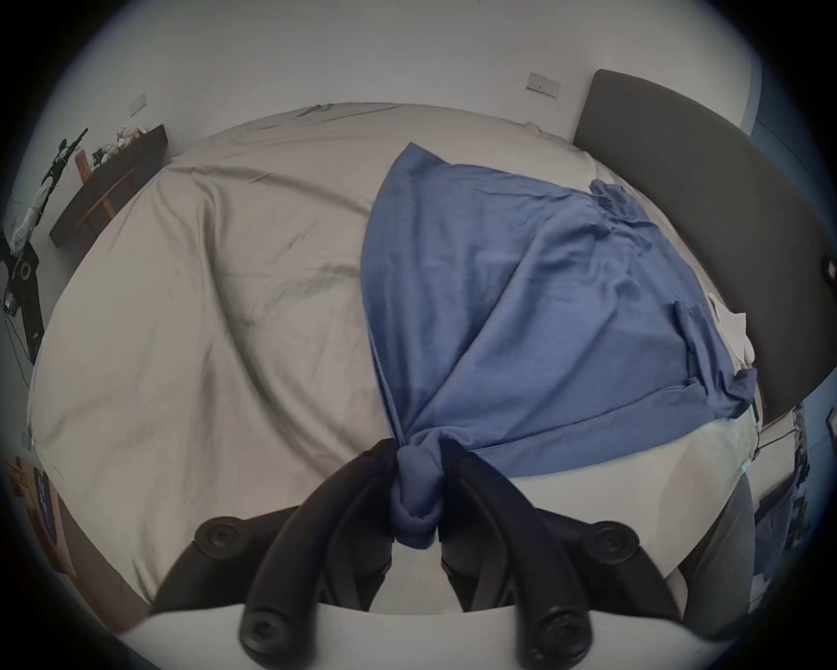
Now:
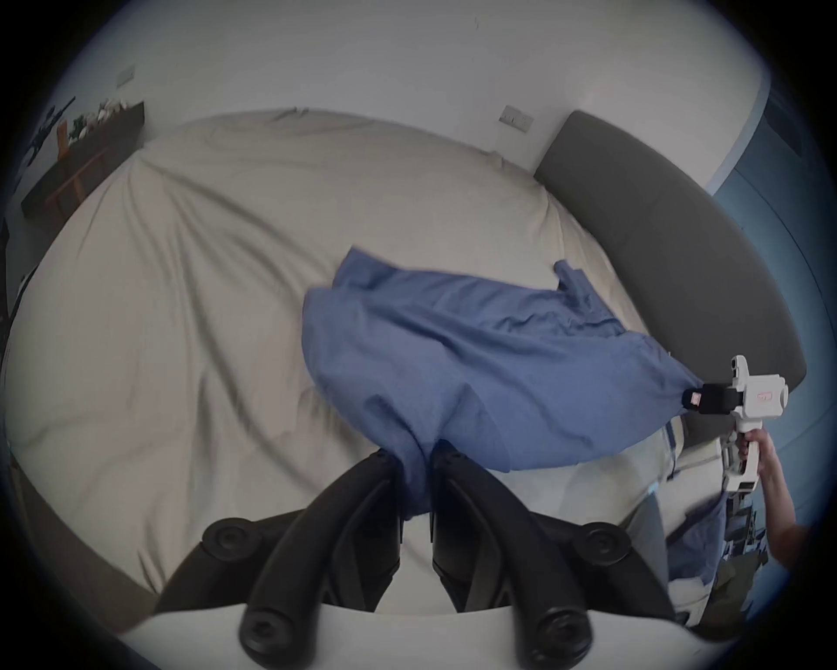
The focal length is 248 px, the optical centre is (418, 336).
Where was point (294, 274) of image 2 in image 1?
[330, 225]
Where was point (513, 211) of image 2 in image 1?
[564, 169]
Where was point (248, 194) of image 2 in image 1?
[277, 169]
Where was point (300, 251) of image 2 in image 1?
[337, 205]
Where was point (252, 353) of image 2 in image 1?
[275, 309]
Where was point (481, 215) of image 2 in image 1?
[532, 170]
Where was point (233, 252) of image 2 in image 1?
[261, 216]
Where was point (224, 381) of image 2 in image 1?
[238, 345]
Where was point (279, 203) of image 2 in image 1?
[310, 171]
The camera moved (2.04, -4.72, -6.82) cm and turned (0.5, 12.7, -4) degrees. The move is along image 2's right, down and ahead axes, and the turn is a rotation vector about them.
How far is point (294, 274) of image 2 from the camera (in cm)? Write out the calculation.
In image 1: (330, 225)
Lens distortion: too large to triangulate
Estimated depth ≈ 28.3 cm
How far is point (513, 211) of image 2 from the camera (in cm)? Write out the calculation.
In image 1: (564, 169)
Lens distortion: too large to triangulate
Estimated depth ≈ 62.7 cm
